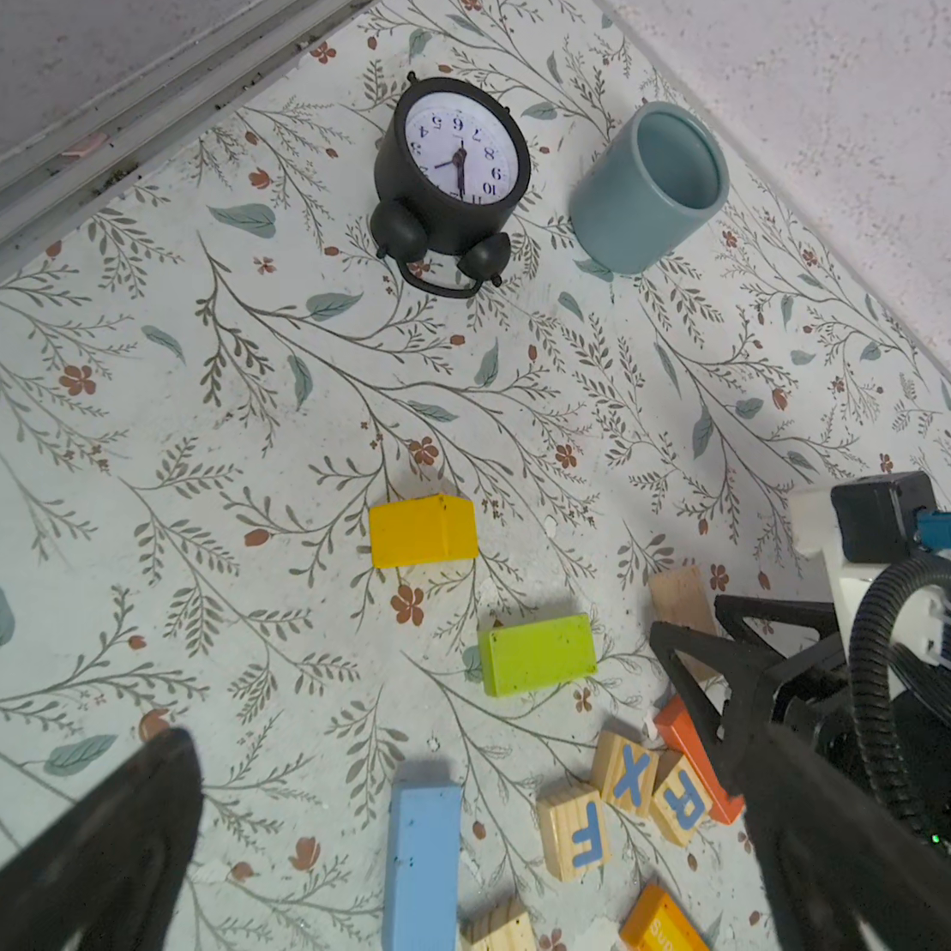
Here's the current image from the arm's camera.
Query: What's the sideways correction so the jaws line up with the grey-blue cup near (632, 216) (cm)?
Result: right 9.9 cm
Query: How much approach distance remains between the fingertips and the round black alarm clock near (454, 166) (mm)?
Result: roughly 307 mm
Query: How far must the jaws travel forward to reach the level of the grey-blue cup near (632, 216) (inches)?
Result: roughly 12.4 in
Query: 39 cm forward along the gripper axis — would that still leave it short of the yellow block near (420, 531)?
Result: nope
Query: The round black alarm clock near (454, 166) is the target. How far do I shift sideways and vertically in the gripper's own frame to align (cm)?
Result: left 1.0 cm / up 6.5 cm
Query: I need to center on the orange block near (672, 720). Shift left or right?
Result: right
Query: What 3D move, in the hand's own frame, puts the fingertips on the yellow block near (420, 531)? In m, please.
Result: left 0.026 m / down 0.080 m / forward 0.171 m
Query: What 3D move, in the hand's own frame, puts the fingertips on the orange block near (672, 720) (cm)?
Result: right 11.0 cm / down 19.0 cm / forward 15.6 cm
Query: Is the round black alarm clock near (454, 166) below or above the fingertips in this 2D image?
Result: above
